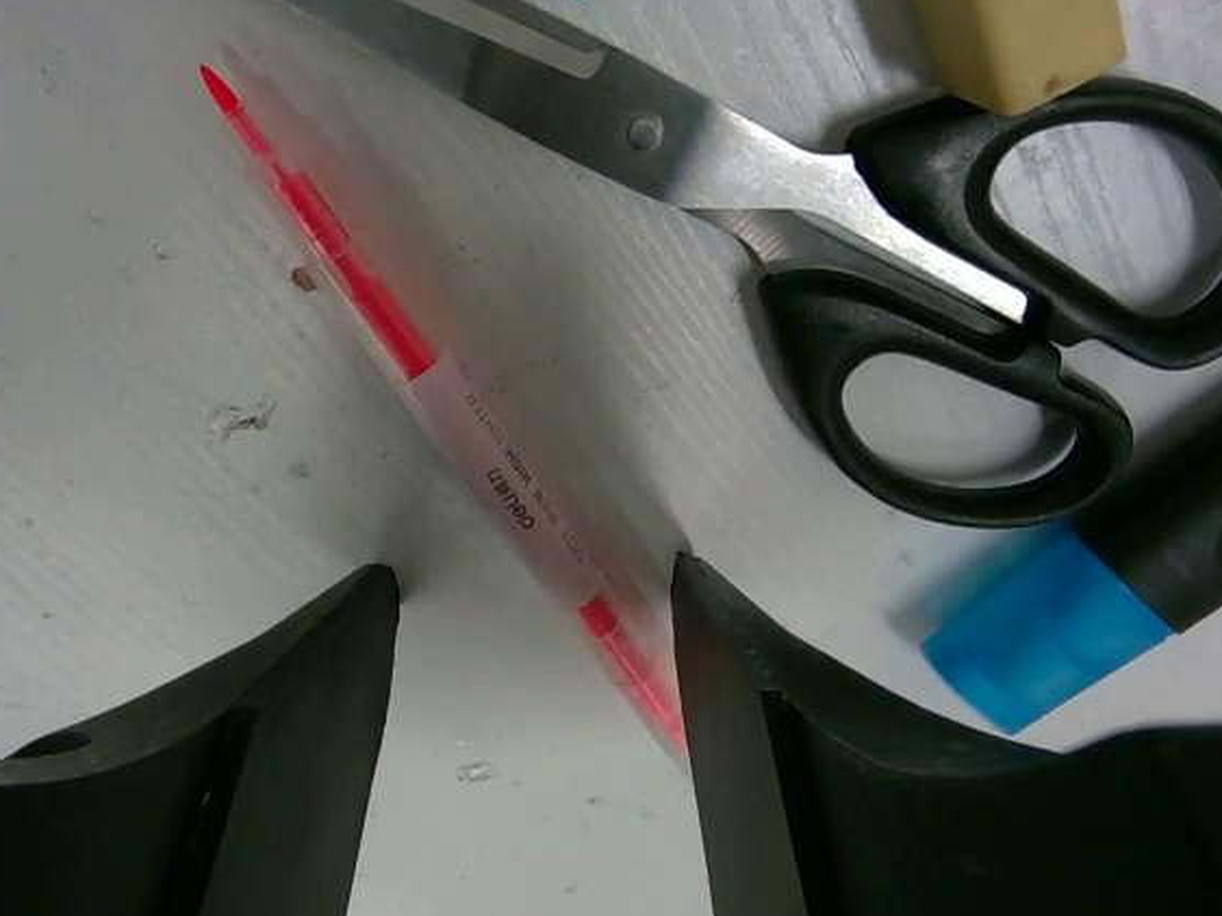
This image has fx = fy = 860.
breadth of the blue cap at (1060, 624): 2.2 cm
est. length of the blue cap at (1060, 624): 3.2 cm
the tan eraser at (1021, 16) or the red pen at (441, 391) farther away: The red pen
